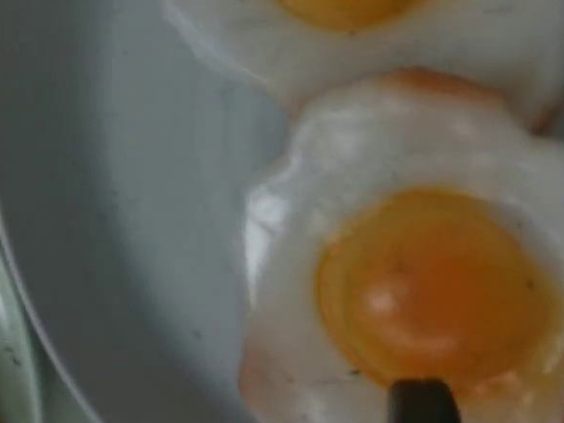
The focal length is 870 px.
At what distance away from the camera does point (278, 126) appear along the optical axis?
17.6 cm

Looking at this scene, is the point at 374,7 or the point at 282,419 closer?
the point at 374,7

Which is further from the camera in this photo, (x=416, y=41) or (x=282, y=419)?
(x=282, y=419)

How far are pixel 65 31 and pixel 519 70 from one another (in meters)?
0.09

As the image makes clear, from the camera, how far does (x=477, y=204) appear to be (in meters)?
0.16

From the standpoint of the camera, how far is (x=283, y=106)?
0.17m

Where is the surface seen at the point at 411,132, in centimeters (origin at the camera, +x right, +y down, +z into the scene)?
(2.5, -1.5, 16.6)

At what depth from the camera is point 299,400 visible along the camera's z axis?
187 millimetres

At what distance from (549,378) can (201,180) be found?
0.08m

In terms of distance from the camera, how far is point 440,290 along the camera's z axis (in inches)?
6.19

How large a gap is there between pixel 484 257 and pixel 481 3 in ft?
0.15

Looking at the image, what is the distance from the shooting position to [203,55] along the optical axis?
0.17m

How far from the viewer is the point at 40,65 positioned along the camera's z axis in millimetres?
168

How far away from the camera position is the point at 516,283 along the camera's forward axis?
0.16 metres

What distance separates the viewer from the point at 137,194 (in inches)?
7.20

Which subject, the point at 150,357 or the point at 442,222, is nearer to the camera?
the point at 442,222

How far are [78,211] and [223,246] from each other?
0.101ft

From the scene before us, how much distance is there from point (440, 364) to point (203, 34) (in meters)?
0.08

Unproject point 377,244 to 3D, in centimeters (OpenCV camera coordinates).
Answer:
(1.8, 0.6, 16.2)

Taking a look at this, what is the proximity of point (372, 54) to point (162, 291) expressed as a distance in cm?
6.6

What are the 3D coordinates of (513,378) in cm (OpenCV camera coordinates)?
(4.3, 3.1, 16.4)
